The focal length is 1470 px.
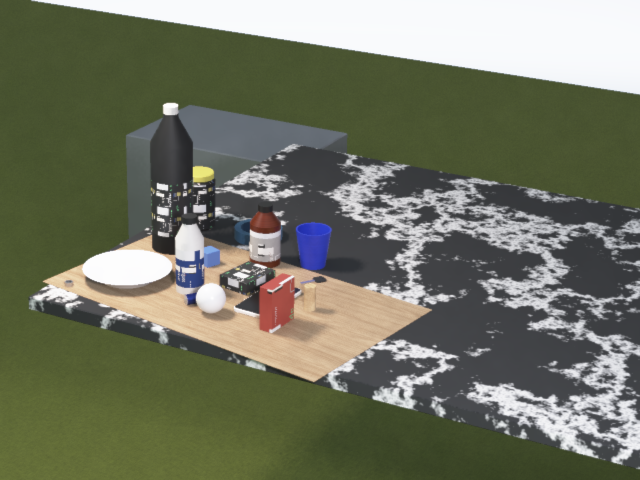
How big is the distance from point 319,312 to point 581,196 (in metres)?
3.131

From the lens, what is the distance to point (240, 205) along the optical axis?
3.347m

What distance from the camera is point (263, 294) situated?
106.93 inches

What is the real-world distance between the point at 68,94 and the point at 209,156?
230.5 cm

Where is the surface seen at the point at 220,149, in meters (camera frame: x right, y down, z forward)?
(-0.322, -0.293, 4.769)

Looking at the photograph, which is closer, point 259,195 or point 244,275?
point 244,275

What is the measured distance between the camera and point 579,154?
624.0cm

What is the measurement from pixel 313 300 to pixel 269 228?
230 mm

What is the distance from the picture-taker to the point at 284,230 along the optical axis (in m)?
3.213

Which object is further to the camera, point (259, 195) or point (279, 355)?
point (259, 195)

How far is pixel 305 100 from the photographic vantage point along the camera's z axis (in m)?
6.874

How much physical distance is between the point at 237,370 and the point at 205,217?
1.236 meters

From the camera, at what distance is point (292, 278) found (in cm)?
275.7

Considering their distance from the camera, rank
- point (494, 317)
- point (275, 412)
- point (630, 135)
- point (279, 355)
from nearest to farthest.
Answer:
1. point (279, 355)
2. point (494, 317)
3. point (275, 412)
4. point (630, 135)

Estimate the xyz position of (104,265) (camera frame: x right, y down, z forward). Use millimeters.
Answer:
(-437, 52, 2986)

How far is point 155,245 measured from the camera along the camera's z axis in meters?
3.079

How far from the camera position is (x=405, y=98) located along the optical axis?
6.940 metres
